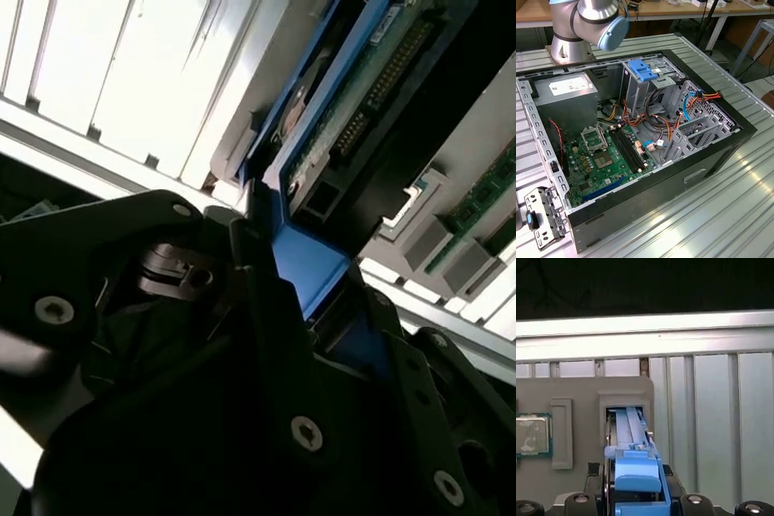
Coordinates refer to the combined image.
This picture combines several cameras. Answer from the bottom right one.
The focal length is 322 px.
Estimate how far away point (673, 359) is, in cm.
29.0
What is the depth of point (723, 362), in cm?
29.0
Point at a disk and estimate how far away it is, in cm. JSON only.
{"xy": [632, 438], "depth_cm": 16.9}
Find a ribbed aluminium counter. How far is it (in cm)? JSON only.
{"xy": [758, 420], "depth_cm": 29.2}
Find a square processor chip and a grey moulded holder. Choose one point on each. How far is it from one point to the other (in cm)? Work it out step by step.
Square processor chip: pixel (530, 435), depth ~ 26.9 cm
Grey moulded holder: pixel (571, 396), depth ~ 28.0 cm
Gap in the image plane ~ 4.5 cm
Depth gap = 28.0 - 26.9 = 1.1 cm
Straight-line distance = sqrt(gap in the image plane**2 + depth gap**2) = sqrt(4.5**2 + 1.1**2) = 4.6 cm
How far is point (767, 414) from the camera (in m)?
0.29
